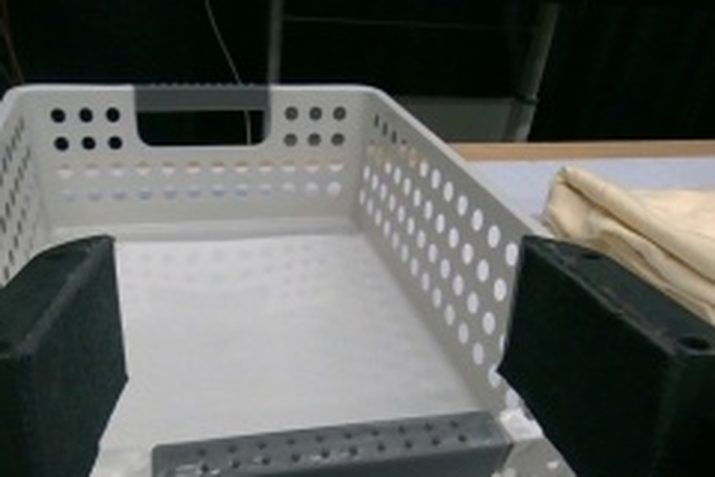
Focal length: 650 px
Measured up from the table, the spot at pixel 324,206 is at 2.3 centimeters.
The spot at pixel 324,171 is 4.4 centimeters above the table.
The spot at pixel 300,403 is 0.0 centimeters above the table.
